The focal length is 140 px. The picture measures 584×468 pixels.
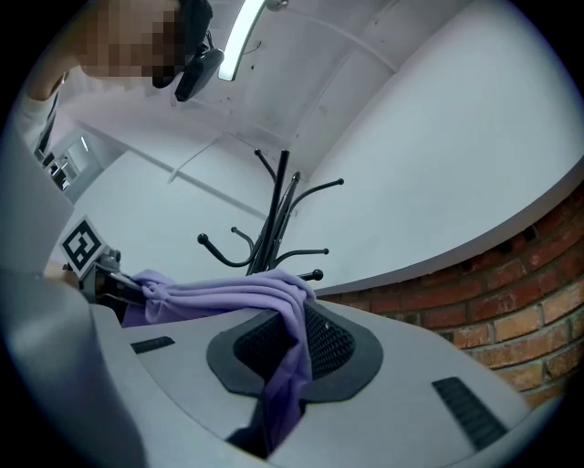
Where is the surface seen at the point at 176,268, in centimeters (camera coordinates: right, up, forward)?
(-93.8, -27.9, 85.7)

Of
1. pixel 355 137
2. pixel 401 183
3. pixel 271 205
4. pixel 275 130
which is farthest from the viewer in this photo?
pixel 275 130

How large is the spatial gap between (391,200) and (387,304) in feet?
1.121

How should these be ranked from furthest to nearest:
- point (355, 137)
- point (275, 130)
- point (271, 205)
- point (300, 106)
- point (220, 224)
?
1. point (275, 130)
2. point (300, 106)
3. point (220, 224)
4. point (355, 137)
5. point (271, 205)

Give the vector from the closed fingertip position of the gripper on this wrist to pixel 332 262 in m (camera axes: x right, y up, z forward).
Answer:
(0.155, -0.070, 0.436)

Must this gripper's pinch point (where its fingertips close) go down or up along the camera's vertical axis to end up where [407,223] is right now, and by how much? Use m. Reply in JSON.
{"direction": "up", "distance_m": 0.077}

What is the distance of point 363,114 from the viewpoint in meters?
1.016

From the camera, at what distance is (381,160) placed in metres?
0.515

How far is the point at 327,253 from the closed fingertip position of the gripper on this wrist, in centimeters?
35.9

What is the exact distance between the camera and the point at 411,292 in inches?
12.52

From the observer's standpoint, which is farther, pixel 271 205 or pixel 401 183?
pixel 401 183

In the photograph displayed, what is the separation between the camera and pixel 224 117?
1473 millimetres

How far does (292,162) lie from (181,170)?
143.6 cm

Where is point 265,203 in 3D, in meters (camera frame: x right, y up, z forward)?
(-0.338, 0.316, 1.444)

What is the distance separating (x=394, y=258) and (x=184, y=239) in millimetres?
1369

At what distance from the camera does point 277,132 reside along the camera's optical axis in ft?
5.330

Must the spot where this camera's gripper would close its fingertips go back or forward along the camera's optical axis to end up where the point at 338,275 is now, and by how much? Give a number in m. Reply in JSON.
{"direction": "forward", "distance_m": 0.367}

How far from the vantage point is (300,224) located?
1.244 m

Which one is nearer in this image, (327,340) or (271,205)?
(327,340)

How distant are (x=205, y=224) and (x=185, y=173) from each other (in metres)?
0.662

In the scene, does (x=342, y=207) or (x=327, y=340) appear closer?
(x=327, y=340)

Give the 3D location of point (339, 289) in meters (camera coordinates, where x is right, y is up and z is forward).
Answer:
(0.165, -0.215, 0.488)

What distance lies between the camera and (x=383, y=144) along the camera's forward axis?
0.542 m

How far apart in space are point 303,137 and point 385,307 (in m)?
1.901

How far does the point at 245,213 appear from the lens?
1.334 meters

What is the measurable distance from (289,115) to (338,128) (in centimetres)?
64.0

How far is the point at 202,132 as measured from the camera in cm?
147.1
